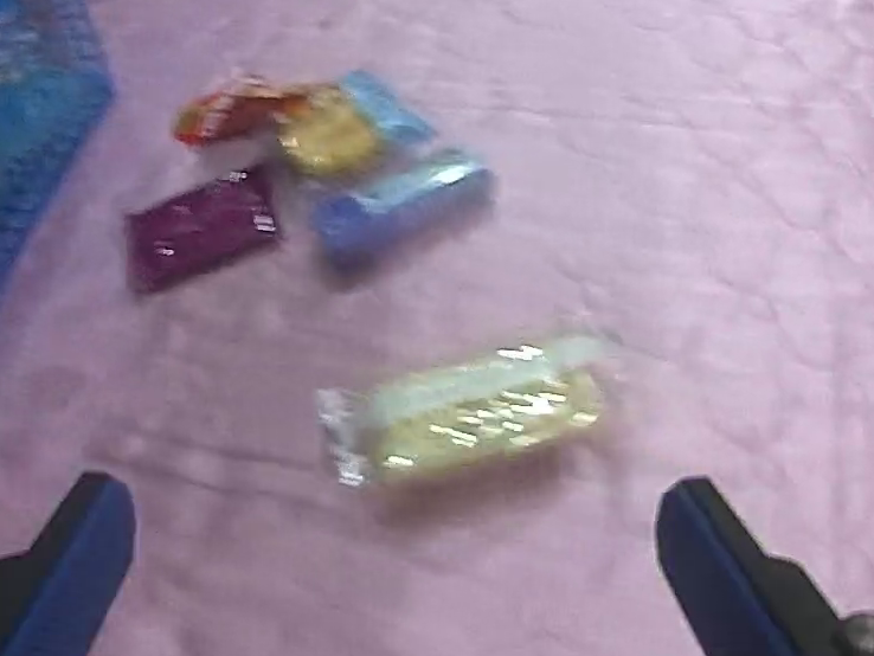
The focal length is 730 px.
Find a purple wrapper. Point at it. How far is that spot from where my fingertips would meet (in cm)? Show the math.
Where the fingertips would meet: at (400, 484), depth: about 12.9 cm
Purple wrapper: at (223, 219), depth: about 33.0 cm
Forward = object depth - fingertip depth = 33.0 - 12.9 = 20.1 cm
Right of the fingertips: about -8.0 cm
Down from the fingertips: about -6.6 cm
Total distance = sqrt(forward^2 + right^2 + down^2) = sqrt(20.1^2 + (-8.0)^2 + (-6.6)^2) = 22.6 cm
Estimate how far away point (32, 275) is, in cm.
33.7
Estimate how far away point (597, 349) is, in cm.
27.3
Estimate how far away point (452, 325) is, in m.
0.29
